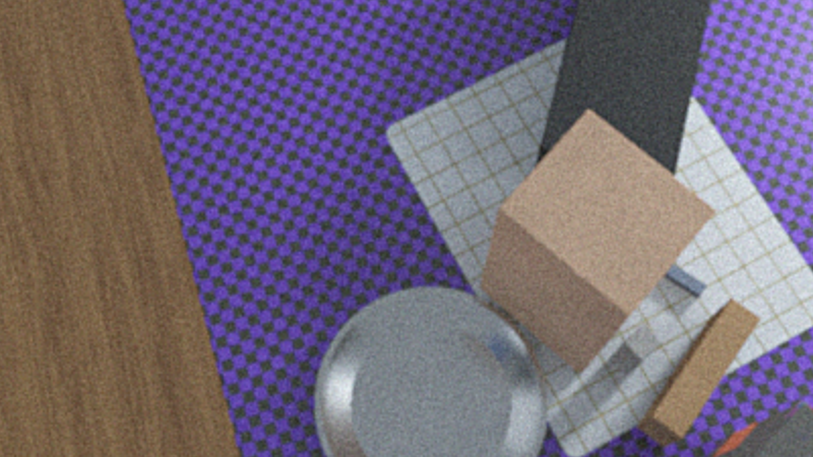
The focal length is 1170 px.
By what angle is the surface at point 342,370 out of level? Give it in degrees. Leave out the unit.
31
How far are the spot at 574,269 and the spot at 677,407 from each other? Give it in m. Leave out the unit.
0.19
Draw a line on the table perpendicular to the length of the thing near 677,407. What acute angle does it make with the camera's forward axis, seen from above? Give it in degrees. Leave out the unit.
53
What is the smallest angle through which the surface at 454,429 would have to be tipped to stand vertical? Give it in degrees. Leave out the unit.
90
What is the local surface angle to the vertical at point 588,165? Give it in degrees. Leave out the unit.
90
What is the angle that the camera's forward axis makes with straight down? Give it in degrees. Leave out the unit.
17
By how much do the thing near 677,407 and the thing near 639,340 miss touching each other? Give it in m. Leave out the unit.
0.02
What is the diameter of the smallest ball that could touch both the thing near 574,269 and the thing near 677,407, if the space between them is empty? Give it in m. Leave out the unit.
0.05
